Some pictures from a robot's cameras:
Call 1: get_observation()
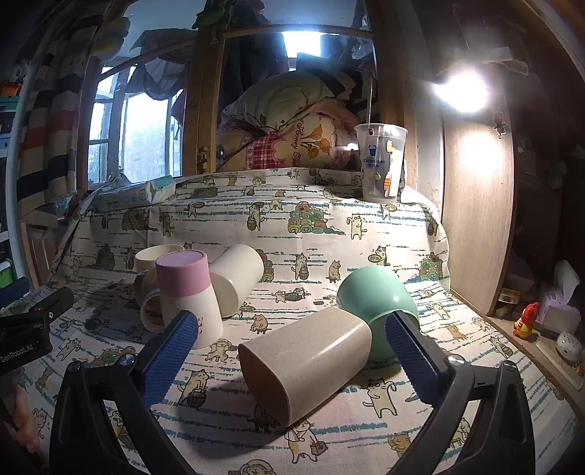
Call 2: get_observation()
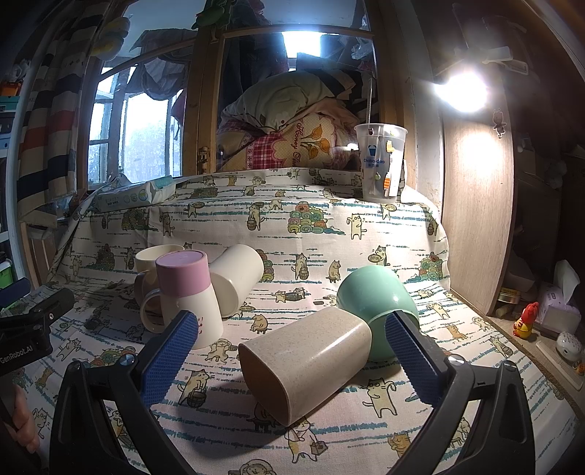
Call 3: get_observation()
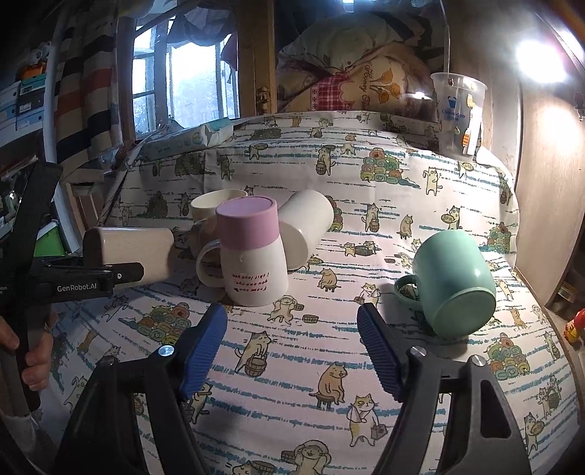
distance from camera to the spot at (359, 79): 42 centimeters.
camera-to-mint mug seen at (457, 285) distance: 16 centimeters.
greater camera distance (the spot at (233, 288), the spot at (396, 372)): The spot at (233, 288).
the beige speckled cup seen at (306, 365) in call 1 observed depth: 14 centimeters.
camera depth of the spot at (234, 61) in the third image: 66 centimeters.
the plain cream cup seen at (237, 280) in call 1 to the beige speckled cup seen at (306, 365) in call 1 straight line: 18 centimeters.
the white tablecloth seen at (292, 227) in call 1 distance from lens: 43 centimeters.
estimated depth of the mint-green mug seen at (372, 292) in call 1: 23 centimeters.
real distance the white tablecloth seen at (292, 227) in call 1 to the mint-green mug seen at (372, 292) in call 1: 23 centimeters.
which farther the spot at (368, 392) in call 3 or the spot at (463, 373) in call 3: The spot at (368, 392) in call 3.
